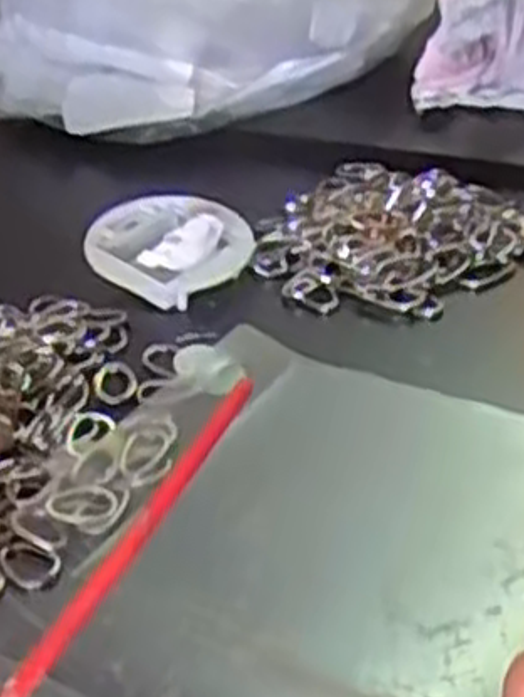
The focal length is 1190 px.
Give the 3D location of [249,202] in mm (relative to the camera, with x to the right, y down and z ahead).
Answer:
(-8, -98, 802)

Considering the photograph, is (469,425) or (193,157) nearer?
(469,425)

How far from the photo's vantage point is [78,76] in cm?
80.2

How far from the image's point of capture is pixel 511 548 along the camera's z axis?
0.444 m

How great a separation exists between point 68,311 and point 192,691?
27.2 centimetres

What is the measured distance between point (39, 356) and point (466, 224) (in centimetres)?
23.4

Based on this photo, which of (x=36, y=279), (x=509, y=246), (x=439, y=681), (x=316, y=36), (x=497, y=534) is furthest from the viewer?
(x=36, y=279)

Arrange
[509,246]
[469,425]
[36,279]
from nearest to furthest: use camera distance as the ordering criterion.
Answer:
[469,425] < [509,246] < [36,279]

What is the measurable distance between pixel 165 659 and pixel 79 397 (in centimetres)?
17.7

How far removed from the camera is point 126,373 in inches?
22.54

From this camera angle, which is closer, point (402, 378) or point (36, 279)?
point (402, 378)

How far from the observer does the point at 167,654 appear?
41.5cm

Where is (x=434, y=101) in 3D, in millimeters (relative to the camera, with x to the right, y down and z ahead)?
(110, -158, 764)

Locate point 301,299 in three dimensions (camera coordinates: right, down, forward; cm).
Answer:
(2.0, -2.5, 61.5)

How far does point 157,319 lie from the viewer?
62.2cm

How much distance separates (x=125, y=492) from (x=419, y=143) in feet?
1.148

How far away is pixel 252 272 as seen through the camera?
645 millimetres

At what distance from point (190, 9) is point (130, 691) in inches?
18.44

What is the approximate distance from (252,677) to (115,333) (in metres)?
0.244

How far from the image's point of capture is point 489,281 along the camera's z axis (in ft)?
2.022

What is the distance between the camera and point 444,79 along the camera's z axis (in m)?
0.759

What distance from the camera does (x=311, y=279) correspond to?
61.9 cm

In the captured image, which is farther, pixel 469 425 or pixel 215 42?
pixel 215 42
